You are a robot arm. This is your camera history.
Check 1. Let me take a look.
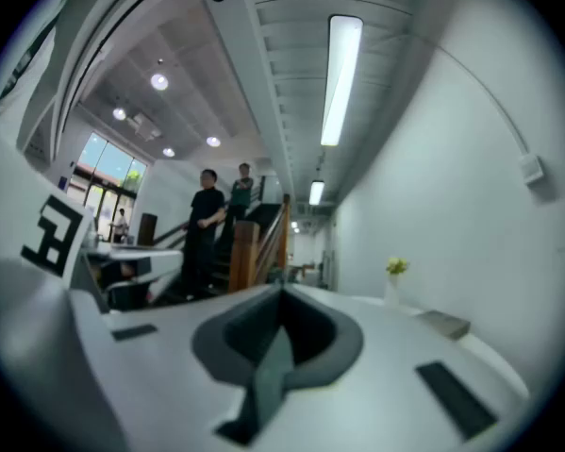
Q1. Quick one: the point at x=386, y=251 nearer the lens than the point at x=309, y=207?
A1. yes

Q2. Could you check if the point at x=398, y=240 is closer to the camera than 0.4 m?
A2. no

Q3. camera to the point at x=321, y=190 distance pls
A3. 2.76 m

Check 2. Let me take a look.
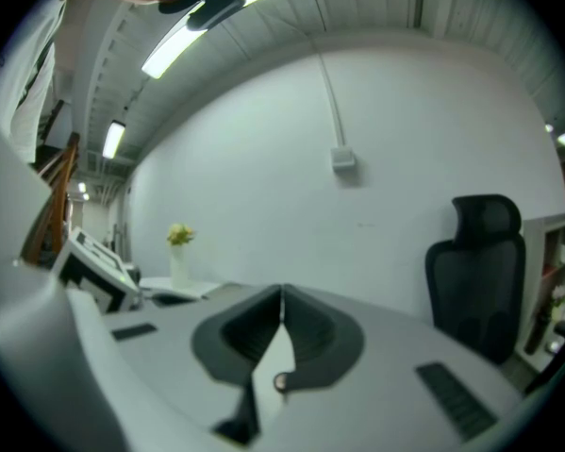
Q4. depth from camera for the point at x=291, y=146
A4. 0.62 m

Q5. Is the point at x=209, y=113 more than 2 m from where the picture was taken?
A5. no

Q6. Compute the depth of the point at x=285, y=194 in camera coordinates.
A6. 0.63 m

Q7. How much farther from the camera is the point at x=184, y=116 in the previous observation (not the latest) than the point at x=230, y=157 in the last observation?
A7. 0.67 m

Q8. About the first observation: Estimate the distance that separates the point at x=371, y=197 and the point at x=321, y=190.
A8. 1.24 m

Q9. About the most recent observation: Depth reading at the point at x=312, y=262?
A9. 0.57 m

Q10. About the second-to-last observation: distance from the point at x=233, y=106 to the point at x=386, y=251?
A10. 2.55 m

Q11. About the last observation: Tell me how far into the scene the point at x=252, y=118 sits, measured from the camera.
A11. 0.73 m

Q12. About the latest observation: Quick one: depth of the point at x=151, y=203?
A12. 1.35 m

